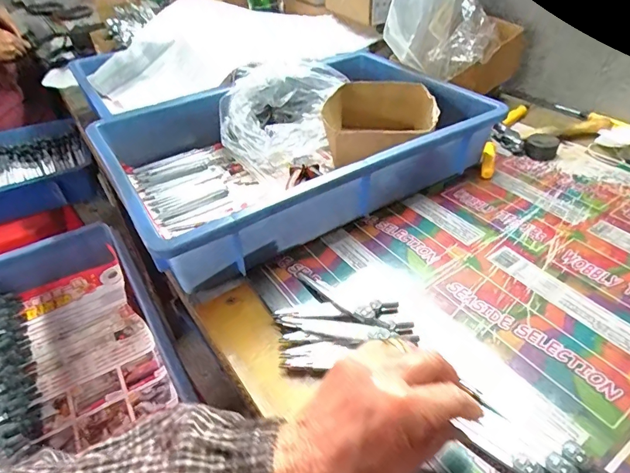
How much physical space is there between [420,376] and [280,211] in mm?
202

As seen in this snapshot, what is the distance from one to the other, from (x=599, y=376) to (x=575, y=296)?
8.1 cm

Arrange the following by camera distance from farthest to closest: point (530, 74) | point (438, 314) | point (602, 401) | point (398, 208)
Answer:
point (530, 74) > point (398, 208) > point (438, 314) > point (602, 401)

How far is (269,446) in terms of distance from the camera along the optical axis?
235mm

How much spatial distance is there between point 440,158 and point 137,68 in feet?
1.90

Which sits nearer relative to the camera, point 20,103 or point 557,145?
point 557,145

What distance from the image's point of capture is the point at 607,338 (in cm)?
34.9

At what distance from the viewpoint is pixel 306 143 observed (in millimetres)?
590

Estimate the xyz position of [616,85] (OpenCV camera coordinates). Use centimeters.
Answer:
(42.2, -21.1, 59.8)

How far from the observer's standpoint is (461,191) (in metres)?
0.52

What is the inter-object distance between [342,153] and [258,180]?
0.12m

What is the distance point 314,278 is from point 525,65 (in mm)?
538

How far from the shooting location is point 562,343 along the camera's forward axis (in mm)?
349

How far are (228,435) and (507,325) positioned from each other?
0.814 feet

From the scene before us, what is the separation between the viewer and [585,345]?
0.35 meters

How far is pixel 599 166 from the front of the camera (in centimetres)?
53.8

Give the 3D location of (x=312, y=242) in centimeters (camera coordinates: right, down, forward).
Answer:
(-0.3, 0.7, 45.6)

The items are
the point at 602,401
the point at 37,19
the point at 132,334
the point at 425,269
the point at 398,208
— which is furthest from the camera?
the point at 37,19

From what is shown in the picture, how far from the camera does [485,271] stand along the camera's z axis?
1.352ft

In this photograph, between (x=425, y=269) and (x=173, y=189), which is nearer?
(x=425, y=269)

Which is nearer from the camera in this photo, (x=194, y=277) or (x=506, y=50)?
(x=194, y=277)

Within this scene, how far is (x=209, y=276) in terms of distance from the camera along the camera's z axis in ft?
1.30

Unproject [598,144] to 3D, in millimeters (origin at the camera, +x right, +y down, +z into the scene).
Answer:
(376, -122, 567)
